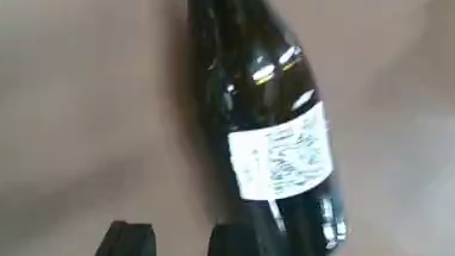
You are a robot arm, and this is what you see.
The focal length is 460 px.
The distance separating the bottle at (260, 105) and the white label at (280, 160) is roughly 0.036 metres.
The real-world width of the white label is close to 0.063 metres.
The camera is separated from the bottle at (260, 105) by 0.268 metres.
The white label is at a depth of 0.275 metres.
